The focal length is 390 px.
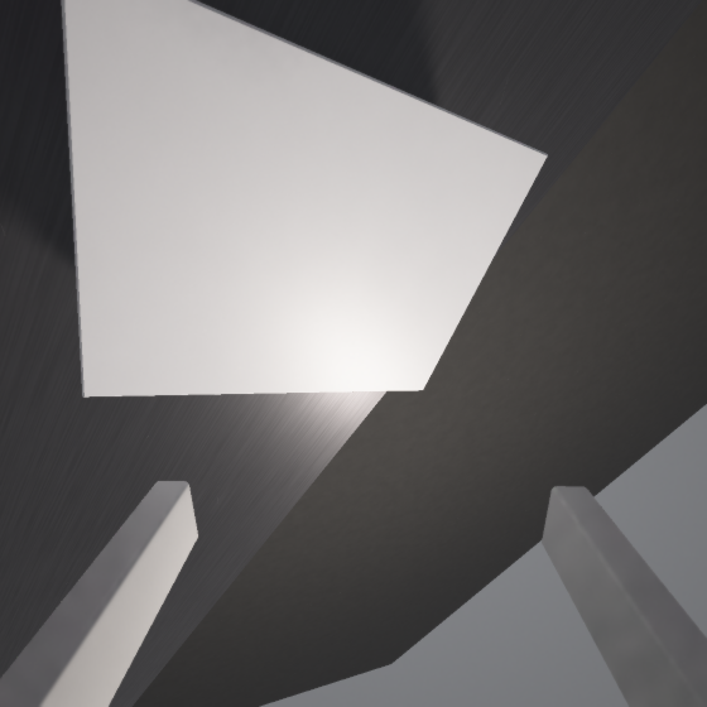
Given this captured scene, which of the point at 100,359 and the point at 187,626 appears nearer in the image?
the point at 100,359

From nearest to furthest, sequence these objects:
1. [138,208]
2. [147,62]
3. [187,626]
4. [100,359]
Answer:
[147,62]
[138,208]
[100,359]
[187,626]

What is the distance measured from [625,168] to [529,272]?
467 mm

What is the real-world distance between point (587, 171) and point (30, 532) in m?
1.679

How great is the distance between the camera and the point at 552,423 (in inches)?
98.41

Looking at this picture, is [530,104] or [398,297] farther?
[530,104]

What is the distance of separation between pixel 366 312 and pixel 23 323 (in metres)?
0.198

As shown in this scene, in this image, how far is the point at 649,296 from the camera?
6.595 ft

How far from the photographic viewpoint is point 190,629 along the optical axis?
1.763ft

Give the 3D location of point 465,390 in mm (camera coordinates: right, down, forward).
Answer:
(538, 179, 1893)

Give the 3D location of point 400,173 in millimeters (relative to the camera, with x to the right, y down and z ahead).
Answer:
(19, -71, 156)

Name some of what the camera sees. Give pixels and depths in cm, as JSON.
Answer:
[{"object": "box", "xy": [265, 210], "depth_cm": 14.5}]

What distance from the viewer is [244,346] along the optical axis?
17.8 centimetres

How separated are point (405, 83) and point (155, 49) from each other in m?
0.161

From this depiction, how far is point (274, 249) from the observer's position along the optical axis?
155 mm

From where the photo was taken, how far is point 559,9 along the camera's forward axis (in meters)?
0.232

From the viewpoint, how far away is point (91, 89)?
0.108 meters

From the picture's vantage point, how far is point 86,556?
1.200 feet
